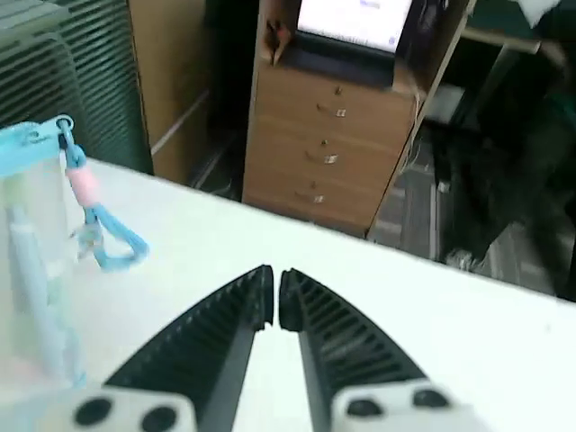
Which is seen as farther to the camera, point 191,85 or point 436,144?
point 436,144

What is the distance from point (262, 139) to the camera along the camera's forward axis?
137.7 centimetres

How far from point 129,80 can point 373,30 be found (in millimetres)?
723

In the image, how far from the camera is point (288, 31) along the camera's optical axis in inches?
49.22

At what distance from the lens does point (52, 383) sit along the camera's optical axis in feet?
1.322

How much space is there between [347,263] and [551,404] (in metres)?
0.267

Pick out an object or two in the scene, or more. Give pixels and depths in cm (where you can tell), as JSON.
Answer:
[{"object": "wooden drawer cabinet", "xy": [333, 153], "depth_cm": 135.0}, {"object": "green slatted screen", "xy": [54, 73]}]

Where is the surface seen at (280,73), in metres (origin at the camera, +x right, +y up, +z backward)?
(-0.011, 0.406, -1.199)

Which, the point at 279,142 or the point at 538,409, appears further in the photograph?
the point at 279,142

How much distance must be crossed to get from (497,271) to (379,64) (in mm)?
957

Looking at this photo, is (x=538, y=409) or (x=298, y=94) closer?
(x=538, y=409)

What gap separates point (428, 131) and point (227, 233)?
6.465 feet

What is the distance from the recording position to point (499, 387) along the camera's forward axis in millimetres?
442

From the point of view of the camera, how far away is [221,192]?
5.677 ft

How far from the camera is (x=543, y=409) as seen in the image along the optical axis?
1.406 ft

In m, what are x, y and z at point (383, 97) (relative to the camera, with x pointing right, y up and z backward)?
(0.289, 0.329, -1.180)

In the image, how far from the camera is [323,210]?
1.544 m

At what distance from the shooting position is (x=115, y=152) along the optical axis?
1.172 m
